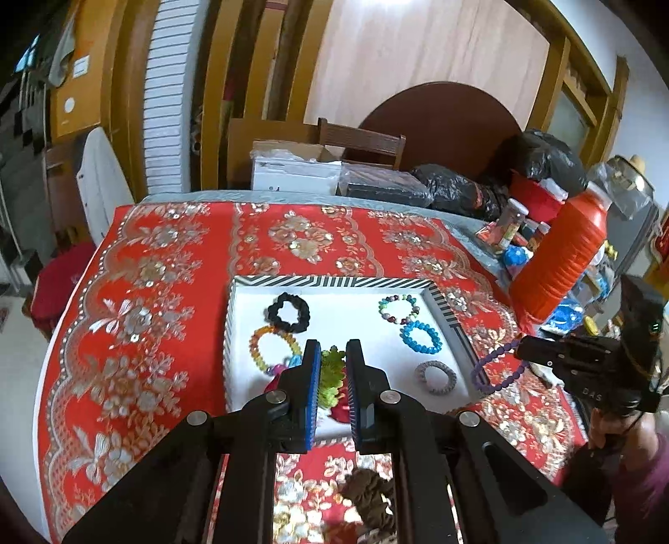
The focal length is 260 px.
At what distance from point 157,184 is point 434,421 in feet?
4.175

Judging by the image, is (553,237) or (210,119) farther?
(210,119)

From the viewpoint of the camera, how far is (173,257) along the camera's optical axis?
1.256ft

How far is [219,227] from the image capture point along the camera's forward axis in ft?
1.547

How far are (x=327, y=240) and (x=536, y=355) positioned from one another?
42.0 cm

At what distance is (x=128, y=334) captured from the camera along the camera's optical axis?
0.260m

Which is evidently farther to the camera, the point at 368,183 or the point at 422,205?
the point at 422,205

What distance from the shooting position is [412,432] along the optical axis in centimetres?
6.1

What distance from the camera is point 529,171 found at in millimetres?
837

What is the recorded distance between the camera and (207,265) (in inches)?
15.30

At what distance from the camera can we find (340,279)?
0.383m

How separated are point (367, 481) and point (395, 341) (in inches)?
8.05

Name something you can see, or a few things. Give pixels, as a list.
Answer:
- green beaded strand (333,373)
- tall orange bottle (560,260)

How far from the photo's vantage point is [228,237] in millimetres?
456

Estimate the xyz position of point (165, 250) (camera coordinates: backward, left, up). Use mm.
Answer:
(-390, 306, 56)

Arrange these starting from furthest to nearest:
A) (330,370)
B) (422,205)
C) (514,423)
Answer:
(422,205)
(514,423)
(330,370)

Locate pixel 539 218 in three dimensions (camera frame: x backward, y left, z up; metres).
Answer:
(-0.934, -0.998, 0.305)

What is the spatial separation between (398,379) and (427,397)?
0.155 feet
